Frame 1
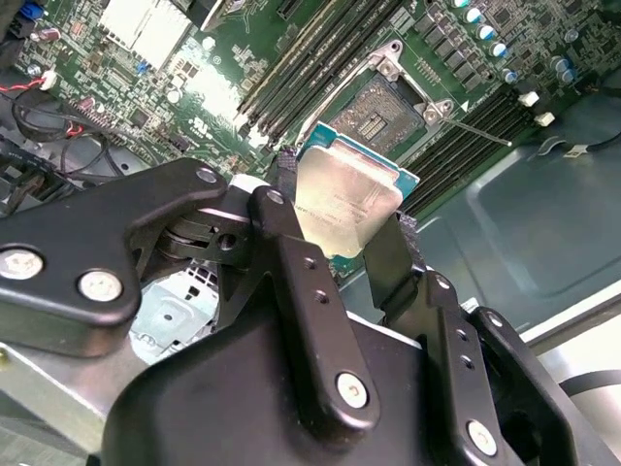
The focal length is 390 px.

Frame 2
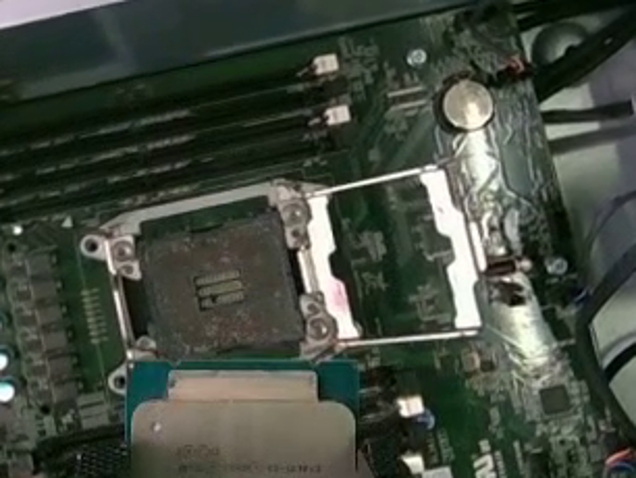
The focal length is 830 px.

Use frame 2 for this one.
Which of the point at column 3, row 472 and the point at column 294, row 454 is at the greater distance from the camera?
The point at column 3, row 472 is the farther one.
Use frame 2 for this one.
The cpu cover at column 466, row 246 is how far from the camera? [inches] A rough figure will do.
12 inches or so.
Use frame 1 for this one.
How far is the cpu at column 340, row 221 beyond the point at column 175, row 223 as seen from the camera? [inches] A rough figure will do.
2 inches farther.
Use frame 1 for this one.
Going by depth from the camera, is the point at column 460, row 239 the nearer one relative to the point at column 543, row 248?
no
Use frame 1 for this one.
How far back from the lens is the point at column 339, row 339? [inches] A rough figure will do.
3 inches or so.
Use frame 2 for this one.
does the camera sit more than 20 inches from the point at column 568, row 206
no
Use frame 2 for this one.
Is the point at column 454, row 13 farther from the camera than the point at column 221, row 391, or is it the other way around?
Farther: the point at column 454, row 13
